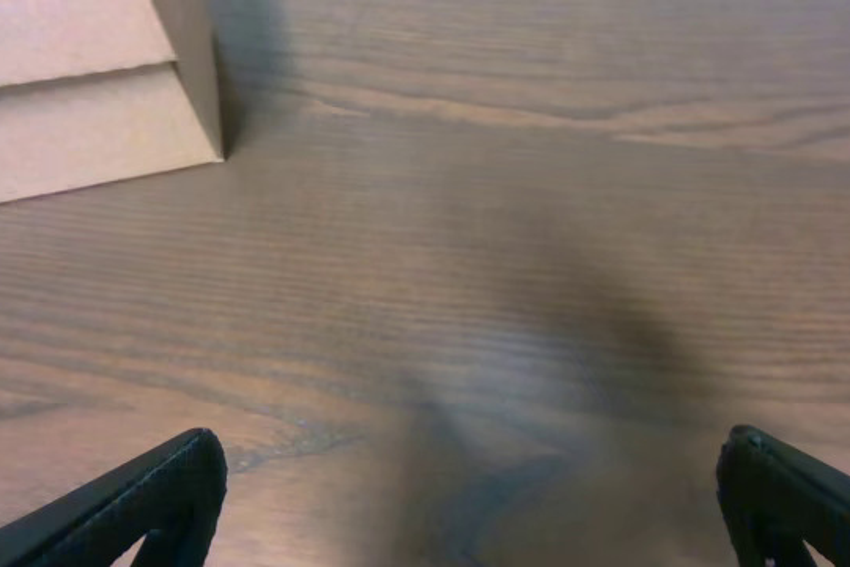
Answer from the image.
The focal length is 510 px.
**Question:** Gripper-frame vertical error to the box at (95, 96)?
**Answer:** up: 2.1 in

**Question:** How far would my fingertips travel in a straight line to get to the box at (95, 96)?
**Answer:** 9.2 in

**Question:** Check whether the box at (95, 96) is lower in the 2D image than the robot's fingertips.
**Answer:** no

